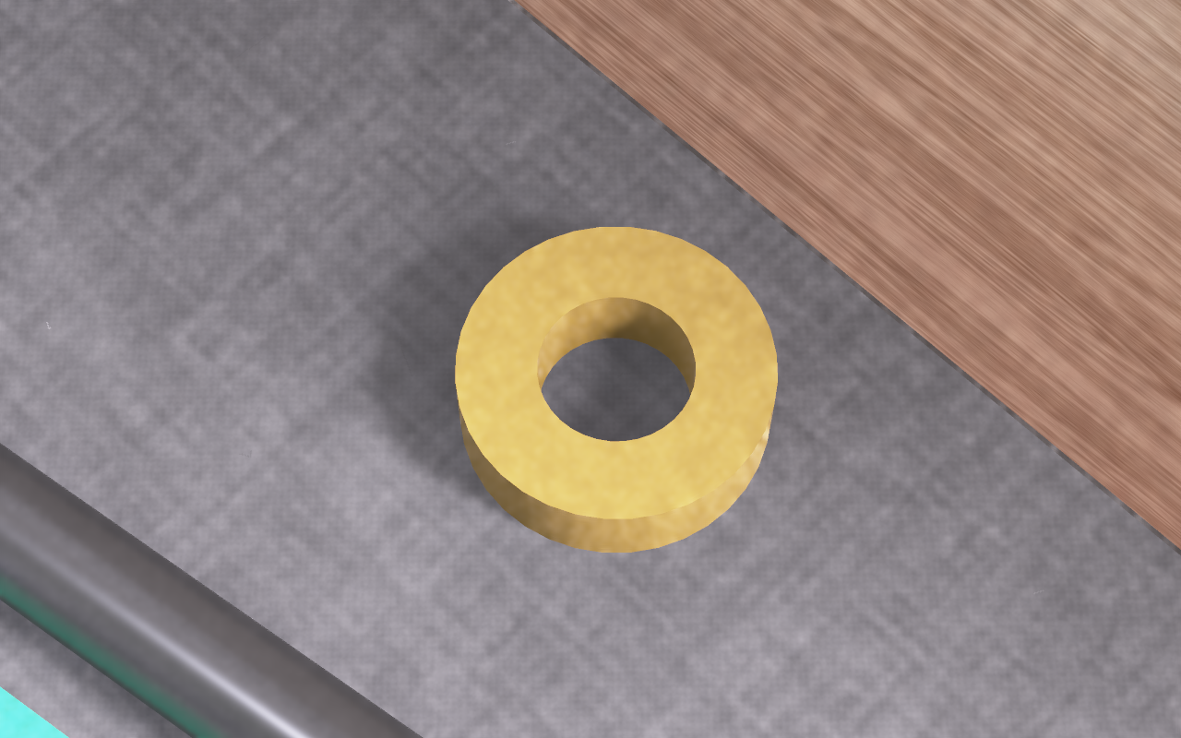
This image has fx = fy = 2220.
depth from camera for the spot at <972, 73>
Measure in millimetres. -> 536
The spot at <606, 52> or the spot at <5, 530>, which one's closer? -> spot at <5, 530>
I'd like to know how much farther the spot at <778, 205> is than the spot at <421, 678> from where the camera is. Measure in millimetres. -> 225
